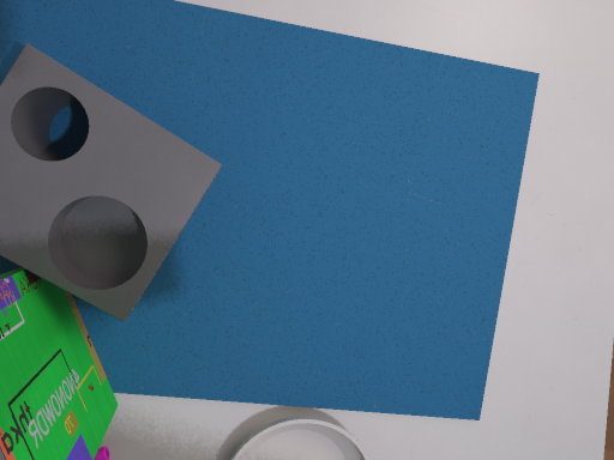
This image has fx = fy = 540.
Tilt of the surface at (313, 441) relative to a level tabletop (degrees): 0
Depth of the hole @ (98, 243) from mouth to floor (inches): 0.9
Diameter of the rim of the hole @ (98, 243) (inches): 1.9
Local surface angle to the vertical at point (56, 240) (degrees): 2
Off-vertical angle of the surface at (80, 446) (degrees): 0
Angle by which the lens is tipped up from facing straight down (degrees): 11
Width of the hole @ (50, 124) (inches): 1.4
